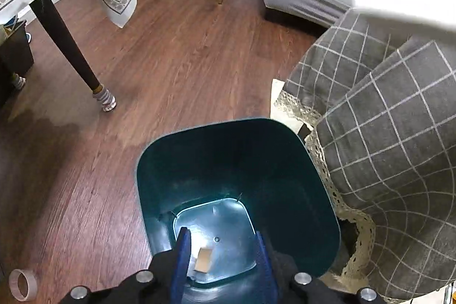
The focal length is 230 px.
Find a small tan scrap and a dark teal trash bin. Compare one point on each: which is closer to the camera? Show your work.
Small tan scrap: at (204, 259), depth ≈ 47.4 cm
Dark teal trash bin: at (298, 191), depth ≈ 33.0 cm
Compare the depths: 33.0 < 47.4
Answer: dark teal trash bin
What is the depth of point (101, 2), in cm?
30.5
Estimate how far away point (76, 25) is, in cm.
81.2
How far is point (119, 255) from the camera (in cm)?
46.2
